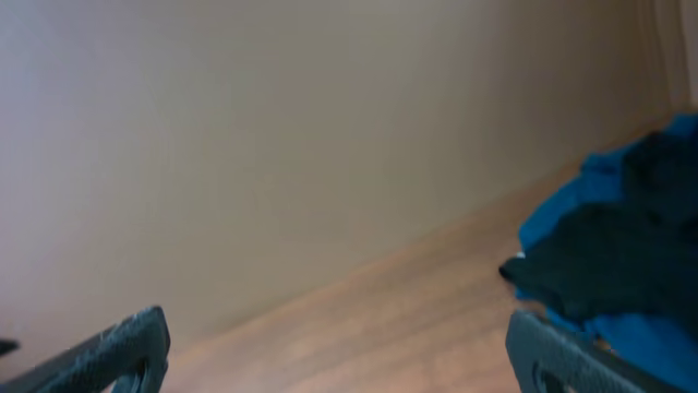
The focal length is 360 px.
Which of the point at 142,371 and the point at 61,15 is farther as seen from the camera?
the point at 61,15

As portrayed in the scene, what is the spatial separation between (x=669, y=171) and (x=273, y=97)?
588 mm

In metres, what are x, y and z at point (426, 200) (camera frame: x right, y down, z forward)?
(0.155, 0.010, 0.674)

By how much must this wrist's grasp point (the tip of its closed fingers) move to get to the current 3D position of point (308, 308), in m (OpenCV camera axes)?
(-0.074, 0.189, 0.606)

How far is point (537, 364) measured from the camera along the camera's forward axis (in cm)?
8.2

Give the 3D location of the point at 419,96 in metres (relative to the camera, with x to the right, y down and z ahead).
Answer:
(0.125, -0.167, 0.600)

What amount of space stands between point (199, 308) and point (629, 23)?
95.3 centimetres

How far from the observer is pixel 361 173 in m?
0.651

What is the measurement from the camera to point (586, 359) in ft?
0.218

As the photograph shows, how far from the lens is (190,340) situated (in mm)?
800

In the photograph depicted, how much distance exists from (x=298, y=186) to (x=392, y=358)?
33.4cm

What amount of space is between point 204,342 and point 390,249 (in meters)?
0.479

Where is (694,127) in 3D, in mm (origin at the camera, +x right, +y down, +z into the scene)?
(510, -100, 514)

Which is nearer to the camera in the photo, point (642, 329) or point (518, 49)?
point (642, 329)

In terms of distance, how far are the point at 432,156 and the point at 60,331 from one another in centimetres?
89.1

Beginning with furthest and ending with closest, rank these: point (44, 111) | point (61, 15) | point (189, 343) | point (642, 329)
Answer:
point (189, 343), point (44, 111), point (61, 15), point (642, 329)

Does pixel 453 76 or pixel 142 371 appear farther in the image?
pixel 453 76

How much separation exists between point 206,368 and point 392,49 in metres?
0.698

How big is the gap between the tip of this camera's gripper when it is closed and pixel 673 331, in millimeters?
391

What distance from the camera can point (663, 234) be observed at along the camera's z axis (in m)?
0.398

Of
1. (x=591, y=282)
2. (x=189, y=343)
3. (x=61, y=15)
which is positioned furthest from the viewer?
(x=189, y=343)

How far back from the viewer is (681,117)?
1.790 ft

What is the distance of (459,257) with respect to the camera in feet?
1.947

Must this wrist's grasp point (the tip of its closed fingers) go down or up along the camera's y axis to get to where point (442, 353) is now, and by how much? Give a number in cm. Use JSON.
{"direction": "down", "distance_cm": 16.7}

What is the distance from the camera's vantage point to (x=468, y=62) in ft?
1.902

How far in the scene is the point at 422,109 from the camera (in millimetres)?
608

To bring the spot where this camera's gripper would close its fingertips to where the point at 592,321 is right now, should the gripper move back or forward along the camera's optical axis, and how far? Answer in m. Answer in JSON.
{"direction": "forward", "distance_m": 0.269}
